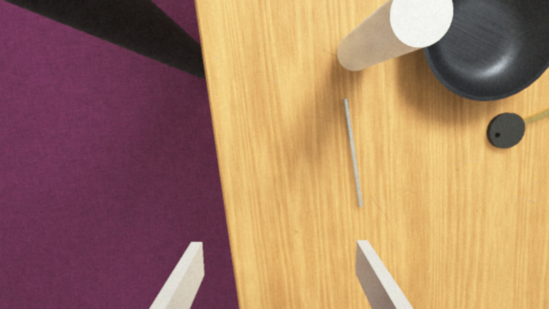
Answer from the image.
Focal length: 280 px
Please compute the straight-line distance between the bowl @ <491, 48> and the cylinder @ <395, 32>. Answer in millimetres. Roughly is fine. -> Approximately 137 millimetres
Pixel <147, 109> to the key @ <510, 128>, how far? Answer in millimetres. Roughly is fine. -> Approximately 1002 millimetres
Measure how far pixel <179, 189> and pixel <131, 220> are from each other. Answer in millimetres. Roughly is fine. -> Approximately 220 millimetres
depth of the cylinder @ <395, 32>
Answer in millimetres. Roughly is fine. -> Approximately 117 millimetres
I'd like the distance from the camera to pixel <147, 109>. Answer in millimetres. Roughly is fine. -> Approximately 987 millimetres
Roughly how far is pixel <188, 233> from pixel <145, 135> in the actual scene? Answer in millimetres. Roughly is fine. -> Approximately 399 millimetres
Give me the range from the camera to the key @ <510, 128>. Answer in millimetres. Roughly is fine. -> Approximately 213 millimetres
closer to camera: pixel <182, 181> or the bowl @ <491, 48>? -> The bowl @ <491, 48>
